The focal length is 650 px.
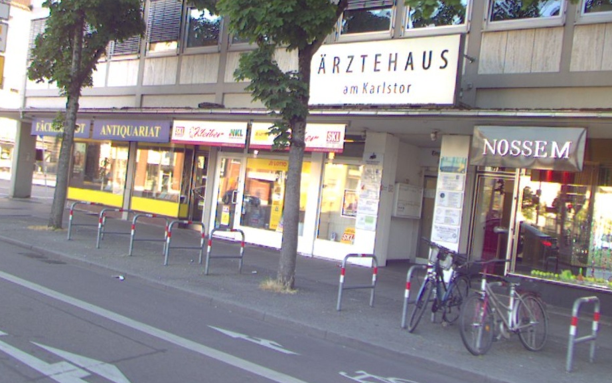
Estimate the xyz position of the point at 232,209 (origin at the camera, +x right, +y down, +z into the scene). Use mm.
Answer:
(-2123, 478, 18456)

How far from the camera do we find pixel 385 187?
14818 millimetres

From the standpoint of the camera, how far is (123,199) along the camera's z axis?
66.7ft

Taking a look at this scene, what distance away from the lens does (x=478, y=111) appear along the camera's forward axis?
11591 millimetres

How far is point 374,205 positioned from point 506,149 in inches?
154

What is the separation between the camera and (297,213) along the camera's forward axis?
10.7 m

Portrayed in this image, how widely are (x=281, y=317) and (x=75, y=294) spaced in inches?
109

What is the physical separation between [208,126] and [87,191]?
7.72m

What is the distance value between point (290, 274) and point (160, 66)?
11.1m

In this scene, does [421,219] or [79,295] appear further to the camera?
[421,219]

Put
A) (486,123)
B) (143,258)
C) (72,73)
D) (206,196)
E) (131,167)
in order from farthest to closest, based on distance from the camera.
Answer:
(206,196) > (131,167) > (72,73) > (143,258) > (486,123)

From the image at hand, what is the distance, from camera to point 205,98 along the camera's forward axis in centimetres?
1841

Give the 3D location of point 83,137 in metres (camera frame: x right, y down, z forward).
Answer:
(-6.66, -1.53, 19.08)

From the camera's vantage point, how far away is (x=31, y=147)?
24760 mm

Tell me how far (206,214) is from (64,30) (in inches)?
233

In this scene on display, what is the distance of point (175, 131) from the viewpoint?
16.7 meters

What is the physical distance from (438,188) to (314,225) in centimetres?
324

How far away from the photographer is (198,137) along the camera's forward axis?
52.8 ft

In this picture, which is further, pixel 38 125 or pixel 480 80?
pixel 38 125

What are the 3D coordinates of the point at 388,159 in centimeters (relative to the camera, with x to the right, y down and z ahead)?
(180, -68, 1484)

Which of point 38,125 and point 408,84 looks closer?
point 408,84

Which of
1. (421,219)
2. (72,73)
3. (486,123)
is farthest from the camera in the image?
(421,219)

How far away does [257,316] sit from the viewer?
8.68 metres
